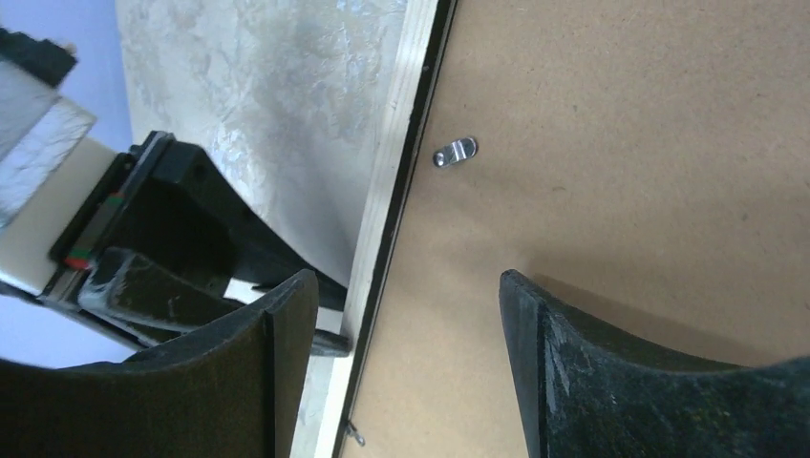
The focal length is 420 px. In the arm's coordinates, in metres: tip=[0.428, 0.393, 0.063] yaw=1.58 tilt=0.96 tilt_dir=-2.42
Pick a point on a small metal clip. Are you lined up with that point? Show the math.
Small metal clip: pixel (462, 148)
Spot straight below the gripper: (471, 256)
Gap right in the picture ≈ -0.002 m
Gap up in the picture ≈ 0.045 m
Picture right, in the arm's axes = (cos(yaw), sin(yaw)) = (cos(1.58), sin(1.58)) = (-0.009, 1.000)
Picture up, in the arm's axes = (-sin(yaw), cos(yaw)) = (-1.000, -0.009)
Move = gap right × picture right + gap up × picture up = -0.002 × (-0.009, 1.000) + 0.045 × (-1.000, -0.009) = (-0.045, -0.002) m
Target = tip + move = (0.428, 0.393) + (-0.045, -0.002) = (0.383, 0.391) m
Length of the move = √((-0.045)² + (-0.002)²) = 0.045 m
Lined up (within 0.02 m)? 0.045 ≥ 0.02, so no
